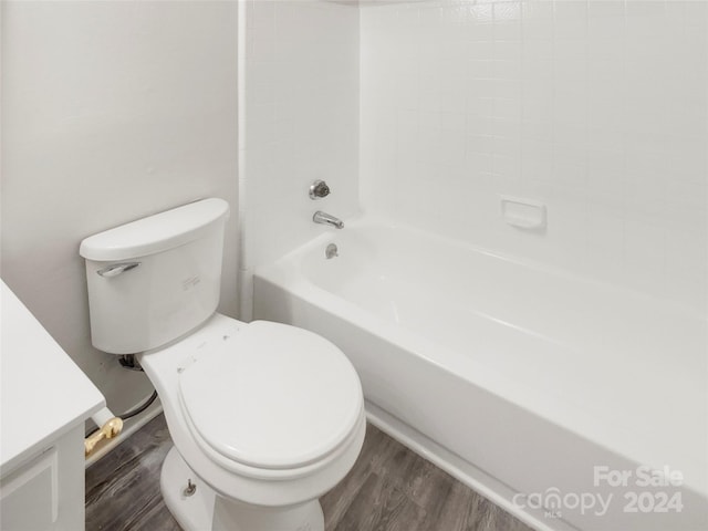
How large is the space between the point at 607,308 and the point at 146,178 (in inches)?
63.3

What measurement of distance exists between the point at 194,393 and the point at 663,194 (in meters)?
1.52

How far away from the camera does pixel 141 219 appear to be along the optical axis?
1207 millimetres

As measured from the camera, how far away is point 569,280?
160 centimetres

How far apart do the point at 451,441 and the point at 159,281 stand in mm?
965

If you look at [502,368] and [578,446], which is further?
[502,368]

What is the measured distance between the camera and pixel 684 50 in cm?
123

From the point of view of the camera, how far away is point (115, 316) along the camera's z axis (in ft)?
3.64

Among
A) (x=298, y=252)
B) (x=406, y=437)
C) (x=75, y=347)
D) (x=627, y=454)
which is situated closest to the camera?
(x=627, y=454)

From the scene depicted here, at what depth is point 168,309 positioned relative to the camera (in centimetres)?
118

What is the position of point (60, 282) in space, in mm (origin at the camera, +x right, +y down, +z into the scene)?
(-768, 45, 1100)

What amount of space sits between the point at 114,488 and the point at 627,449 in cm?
139

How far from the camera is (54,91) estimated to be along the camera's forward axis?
984 mm

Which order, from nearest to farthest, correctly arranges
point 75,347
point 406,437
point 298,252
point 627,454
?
point 627,454
point 75,347
point 406,437
point 298,252

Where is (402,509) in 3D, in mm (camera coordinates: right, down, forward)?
(141, 715, 1233)

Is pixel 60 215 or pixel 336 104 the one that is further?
pixel 336 104

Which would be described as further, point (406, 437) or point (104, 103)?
point (406, 437)

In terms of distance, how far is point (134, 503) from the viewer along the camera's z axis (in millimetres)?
1225

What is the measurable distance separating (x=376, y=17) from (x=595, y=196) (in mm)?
1159

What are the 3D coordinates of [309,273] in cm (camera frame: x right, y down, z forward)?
(-19, 3, 175)

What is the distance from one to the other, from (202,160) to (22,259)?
559 mm

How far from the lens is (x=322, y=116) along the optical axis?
68.7 inches

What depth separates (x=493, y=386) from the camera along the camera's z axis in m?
1.11
